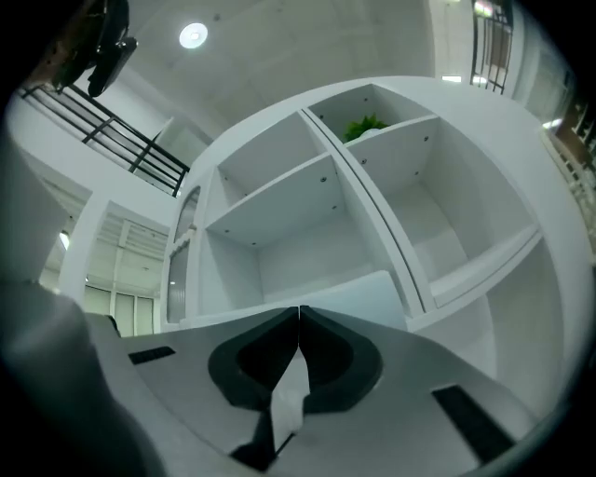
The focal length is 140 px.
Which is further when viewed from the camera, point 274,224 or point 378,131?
point 274,224

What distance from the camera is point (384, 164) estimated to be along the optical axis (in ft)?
0.979

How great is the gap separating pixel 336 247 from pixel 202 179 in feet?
1.946

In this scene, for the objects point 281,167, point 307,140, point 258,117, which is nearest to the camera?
point 307,140

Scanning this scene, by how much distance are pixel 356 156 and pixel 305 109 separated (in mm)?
293

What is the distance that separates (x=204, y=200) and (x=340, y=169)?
42.8 cm

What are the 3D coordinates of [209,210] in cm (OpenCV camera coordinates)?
(-29.1, -9.2, 40.5)

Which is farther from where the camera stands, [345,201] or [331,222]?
[331,222]

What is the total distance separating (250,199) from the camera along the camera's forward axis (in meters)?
0.323

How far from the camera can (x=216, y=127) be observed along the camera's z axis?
238.8 cm

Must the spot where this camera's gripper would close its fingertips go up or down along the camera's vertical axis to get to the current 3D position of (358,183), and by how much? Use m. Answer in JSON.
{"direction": "up", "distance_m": 0.142}

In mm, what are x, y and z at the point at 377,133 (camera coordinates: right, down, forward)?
(161, -216, 228)

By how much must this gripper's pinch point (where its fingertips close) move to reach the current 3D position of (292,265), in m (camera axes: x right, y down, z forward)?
(-0.016, 0.038, 0.369)

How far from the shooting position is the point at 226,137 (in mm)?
1507

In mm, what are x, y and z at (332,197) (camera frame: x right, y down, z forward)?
(94, -114, 381)

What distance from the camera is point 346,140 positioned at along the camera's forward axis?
35.6cm

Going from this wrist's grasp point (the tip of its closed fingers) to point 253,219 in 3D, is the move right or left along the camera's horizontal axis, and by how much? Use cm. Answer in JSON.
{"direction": "left", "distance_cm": 12.4}

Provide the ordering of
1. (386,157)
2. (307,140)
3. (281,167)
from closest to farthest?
1. (386,157)
2. (307,140)
3. (281,167)

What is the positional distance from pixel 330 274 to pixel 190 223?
0.506 meters

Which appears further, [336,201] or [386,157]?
[336,201]

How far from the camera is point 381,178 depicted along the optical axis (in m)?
0.343

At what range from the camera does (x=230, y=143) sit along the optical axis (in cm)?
130.1

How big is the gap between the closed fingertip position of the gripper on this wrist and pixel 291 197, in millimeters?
287

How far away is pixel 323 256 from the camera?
0.439 m

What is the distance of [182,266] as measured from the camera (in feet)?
1.161

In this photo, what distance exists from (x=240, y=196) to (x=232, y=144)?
109.1 cm

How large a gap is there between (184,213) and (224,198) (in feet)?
0.639
